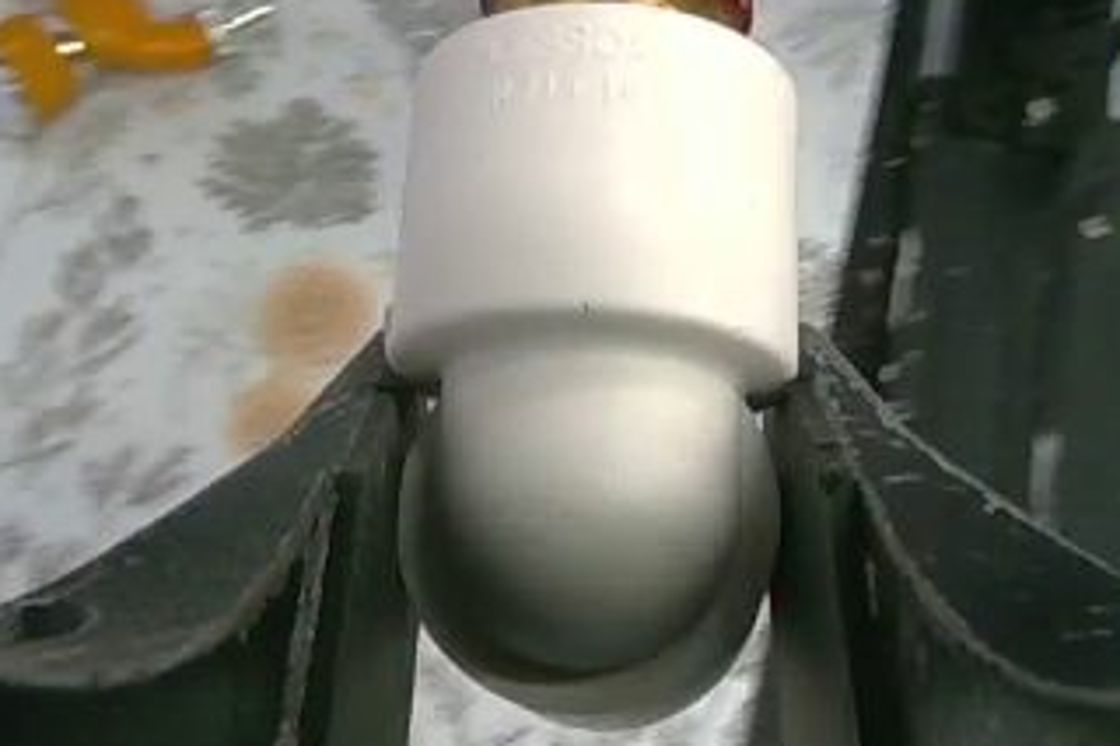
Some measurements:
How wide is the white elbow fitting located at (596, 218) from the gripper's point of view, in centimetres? ~3.4 cm
